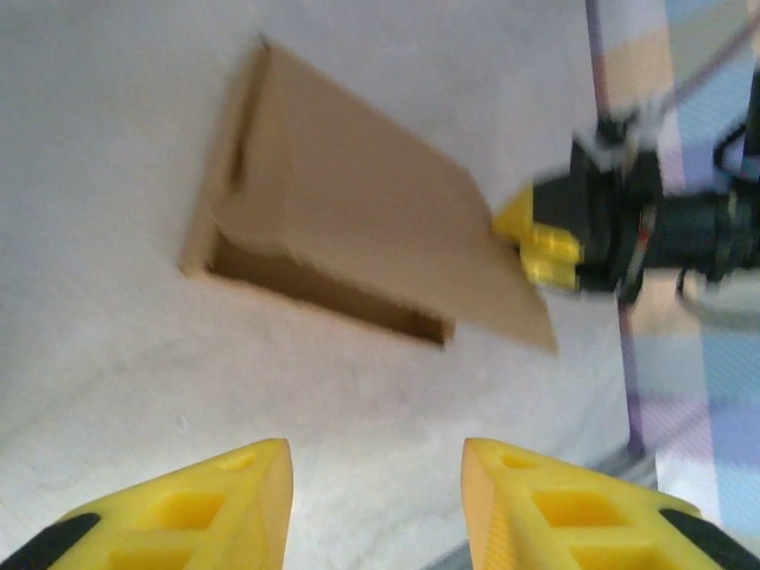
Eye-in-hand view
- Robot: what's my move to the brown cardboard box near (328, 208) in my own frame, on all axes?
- left 2.1 centimetres, up 1.2 centimetres and forward 13.6 centimetres
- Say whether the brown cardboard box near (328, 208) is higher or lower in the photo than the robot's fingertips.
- higher
